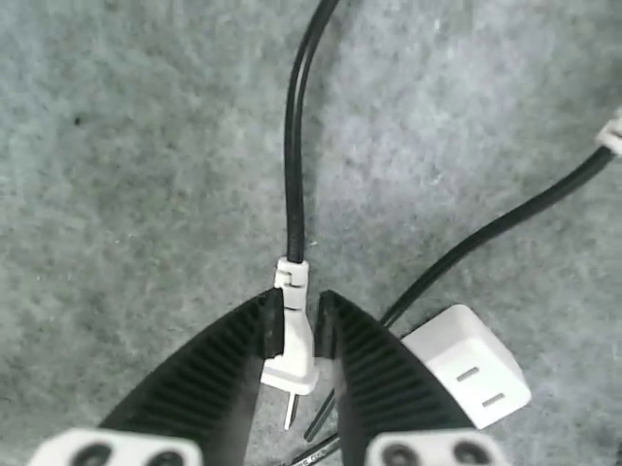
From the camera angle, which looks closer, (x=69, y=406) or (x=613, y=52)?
(x=613, y=52)

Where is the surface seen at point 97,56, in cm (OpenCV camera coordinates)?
(-5.6, -4.6, 11.9)

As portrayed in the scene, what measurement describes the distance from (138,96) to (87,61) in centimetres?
1.5

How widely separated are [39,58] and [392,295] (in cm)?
12.3

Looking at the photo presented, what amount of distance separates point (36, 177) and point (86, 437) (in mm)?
89

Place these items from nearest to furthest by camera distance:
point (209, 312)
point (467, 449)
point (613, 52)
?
point (467, 449), point (613, 52), point (209, 312)

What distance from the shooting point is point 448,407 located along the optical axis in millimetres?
86

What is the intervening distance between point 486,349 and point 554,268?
3.6 centimetres

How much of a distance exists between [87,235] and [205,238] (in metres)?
0.037

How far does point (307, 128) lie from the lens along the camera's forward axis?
125mm

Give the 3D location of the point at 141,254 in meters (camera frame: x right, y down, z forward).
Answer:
(-0.053, 0.008, 0.141)

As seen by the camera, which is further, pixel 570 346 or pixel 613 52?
pixel 570 346

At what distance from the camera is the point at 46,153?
0.129 m

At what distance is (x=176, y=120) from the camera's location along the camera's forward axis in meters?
0.125

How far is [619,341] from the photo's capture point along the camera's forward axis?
14.8cm

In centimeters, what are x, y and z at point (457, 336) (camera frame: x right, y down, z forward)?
(4.5, 3.2, 13.1)

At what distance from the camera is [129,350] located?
15.5cm

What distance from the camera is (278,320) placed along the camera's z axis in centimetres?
11.9

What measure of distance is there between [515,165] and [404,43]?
1.86 inches

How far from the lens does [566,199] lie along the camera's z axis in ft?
0.428

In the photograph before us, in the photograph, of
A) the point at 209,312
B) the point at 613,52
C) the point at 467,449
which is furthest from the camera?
the point at 209,312

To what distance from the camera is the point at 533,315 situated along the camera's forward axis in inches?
5.73
